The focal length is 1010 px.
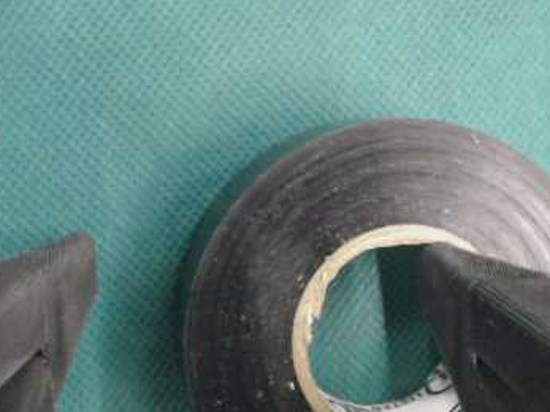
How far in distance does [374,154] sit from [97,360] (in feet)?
0.190

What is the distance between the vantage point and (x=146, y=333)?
0.556 ft

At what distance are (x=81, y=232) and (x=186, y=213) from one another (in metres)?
0.018

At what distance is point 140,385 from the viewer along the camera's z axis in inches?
6.69

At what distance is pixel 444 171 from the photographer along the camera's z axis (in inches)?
6.13

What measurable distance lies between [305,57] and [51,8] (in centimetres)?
4.3

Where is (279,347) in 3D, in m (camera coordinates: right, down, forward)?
(0.001, 0.022, 0.154)

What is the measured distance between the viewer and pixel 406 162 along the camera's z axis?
0.155 metres

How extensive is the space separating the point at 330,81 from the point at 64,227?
0.051 m

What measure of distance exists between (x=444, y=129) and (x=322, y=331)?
4.1 centimetres

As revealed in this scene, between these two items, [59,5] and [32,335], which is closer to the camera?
[32,335]

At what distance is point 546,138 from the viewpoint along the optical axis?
0.180 m

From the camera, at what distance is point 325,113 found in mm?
173

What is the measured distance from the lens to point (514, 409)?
135mm

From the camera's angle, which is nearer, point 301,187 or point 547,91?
point 301,187

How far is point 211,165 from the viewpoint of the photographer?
0.556ft

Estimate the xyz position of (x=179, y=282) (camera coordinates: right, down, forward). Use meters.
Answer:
(-0.016, 0.013, 0.168)

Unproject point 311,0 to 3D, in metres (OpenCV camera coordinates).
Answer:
(0.006, -0.035, 0.171)

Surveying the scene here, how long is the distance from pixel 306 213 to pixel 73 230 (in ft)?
0.132

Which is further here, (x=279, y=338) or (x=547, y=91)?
(x=547, y=91)

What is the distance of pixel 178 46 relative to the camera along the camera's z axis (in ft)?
0.548
